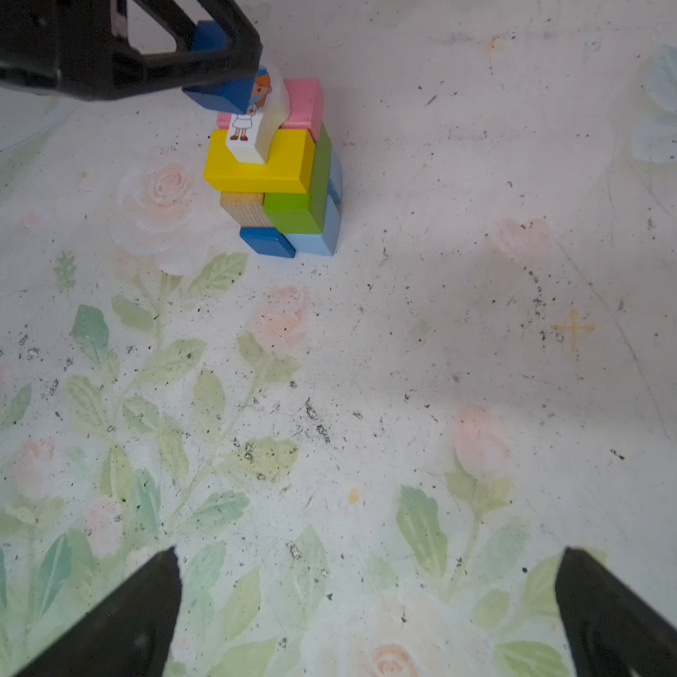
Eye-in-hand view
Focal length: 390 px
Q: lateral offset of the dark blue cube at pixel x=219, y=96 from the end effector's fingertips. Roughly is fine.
Close to 64 mm left.
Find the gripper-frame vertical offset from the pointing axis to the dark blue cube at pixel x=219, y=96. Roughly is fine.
Move the gripper 104 mm up.
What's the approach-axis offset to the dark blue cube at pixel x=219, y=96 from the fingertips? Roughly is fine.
Roughly 139 mm ahead of the tips.
